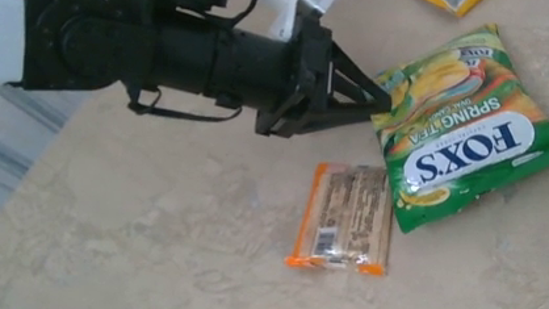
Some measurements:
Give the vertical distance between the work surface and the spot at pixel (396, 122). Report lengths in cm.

3.4

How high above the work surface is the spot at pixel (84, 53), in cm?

20.7

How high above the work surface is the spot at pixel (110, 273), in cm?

0.0

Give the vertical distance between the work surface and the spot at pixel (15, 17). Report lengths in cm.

24.4

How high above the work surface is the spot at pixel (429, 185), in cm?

2.9

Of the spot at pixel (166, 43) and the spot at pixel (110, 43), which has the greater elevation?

spot at pixel (110, 43)

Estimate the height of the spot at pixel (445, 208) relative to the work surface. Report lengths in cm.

2.3

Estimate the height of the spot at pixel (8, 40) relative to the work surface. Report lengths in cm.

23.9

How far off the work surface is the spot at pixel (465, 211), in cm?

0.0

